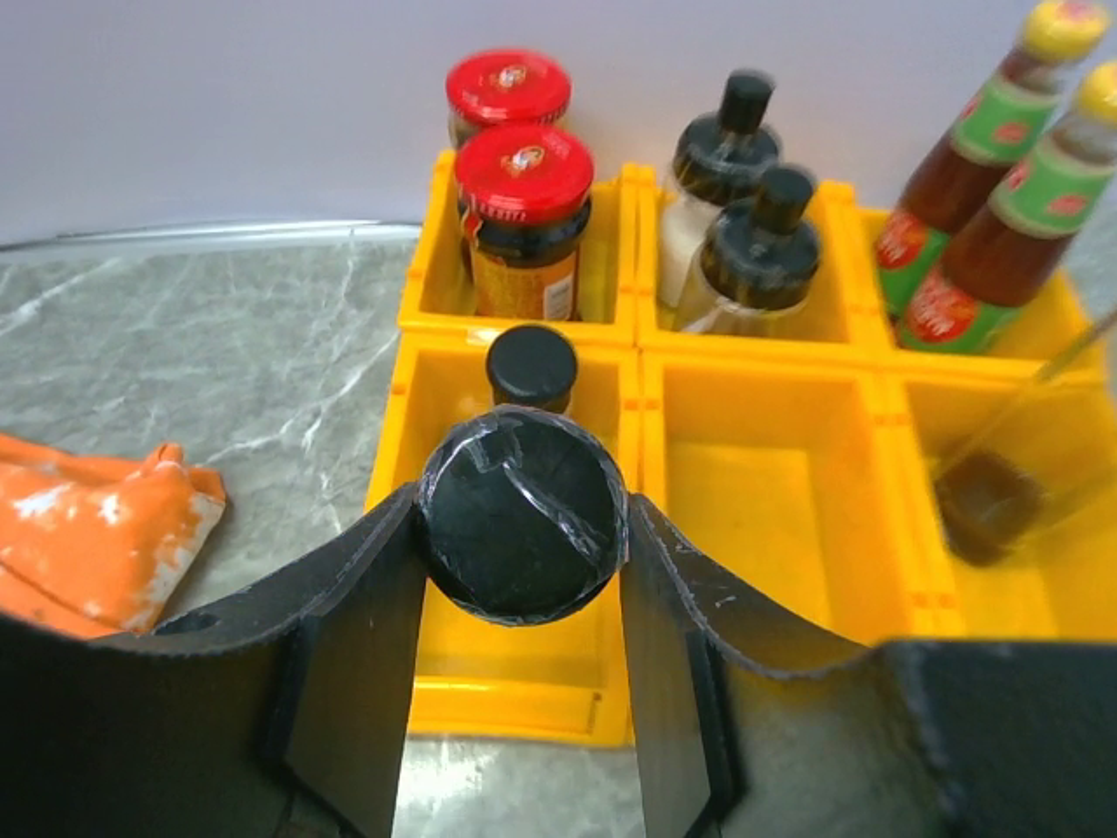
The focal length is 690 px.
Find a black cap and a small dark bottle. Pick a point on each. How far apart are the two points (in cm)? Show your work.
Black cap: pixel (533, 362), depth: about 30.0 cm
Small dark bottle: pixel (754, 266), depth: about 32.5 cm
Difference across the image: about 11.5 cm
Depth difference = 32.5 - 30.0 = 2.5 cm
Straight-line distance = sqrt(difference across the image^2 + depth difference^2) = sqrt(11.5^2 + 2.5^2) = 11.8 cm
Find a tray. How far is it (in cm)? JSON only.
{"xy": [580, 702], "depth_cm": 29.0}
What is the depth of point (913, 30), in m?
0.405
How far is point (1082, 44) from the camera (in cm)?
30.2
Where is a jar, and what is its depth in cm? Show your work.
Position in the image: (526, 175)
Edges: (463, 221), (587, 221)
Size in pixels = 587 - 463 = 124 px
Physical size: about 5.9 cm
Depth = focal length * physical size / size in pixels = 690 * 5.9 / 124 = 32.8 cm
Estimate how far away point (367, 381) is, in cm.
42.0
